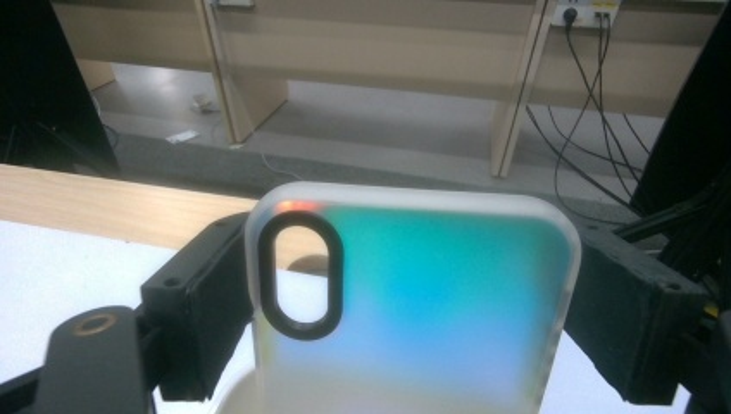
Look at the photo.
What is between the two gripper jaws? a phone case
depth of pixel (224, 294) 80 mm
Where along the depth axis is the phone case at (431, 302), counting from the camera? 81 mm
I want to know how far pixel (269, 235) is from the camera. 77 mm
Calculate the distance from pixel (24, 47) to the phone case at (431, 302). 1462 mm
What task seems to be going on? The gripper is holding or picking up a phone case above a white surface.
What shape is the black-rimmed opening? an elongated oval
